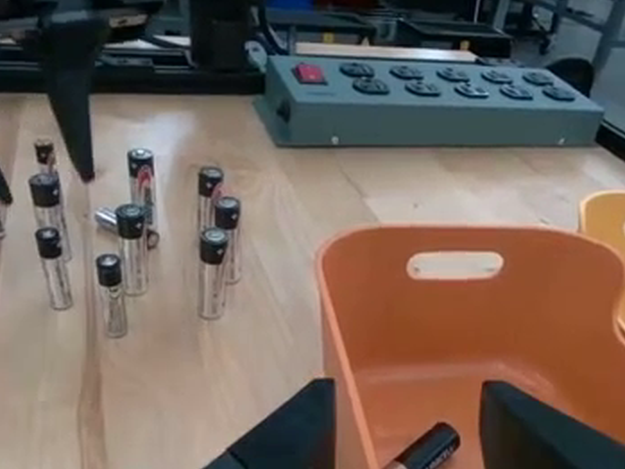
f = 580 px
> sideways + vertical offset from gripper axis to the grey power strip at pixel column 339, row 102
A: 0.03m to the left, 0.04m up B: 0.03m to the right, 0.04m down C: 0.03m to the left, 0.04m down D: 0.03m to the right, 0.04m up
A
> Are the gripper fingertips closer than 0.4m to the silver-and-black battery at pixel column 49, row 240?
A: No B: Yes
B
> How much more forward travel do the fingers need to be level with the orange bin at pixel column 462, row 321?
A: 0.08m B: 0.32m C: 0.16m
C
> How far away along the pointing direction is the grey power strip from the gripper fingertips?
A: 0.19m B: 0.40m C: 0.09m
B
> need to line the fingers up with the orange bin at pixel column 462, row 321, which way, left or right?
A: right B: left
A
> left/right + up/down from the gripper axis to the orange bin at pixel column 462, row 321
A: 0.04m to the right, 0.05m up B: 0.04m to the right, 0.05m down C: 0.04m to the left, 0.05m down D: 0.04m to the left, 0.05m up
B
